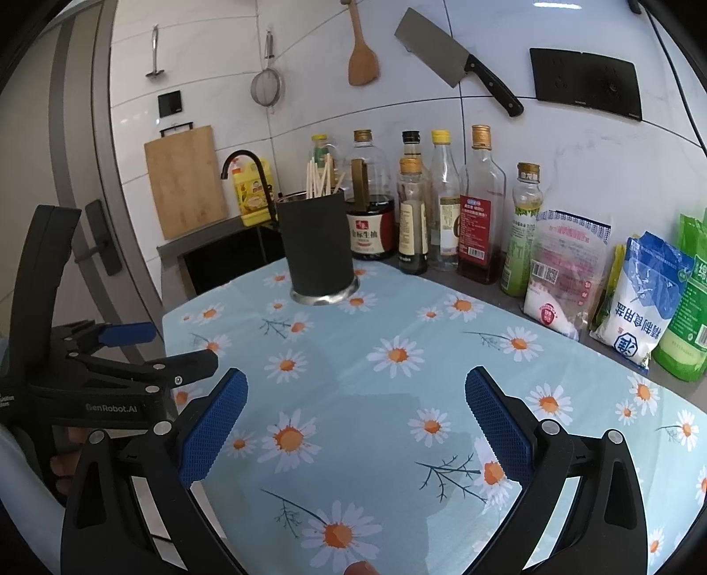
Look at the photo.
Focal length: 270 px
### For someone standing in front of the camera and facing it, is the cutting board at (182, 166) to their left or right?
Right.

### To centre the cutting board at (182, 166), which direction would be counterproductive to pan, left or right?
Right.

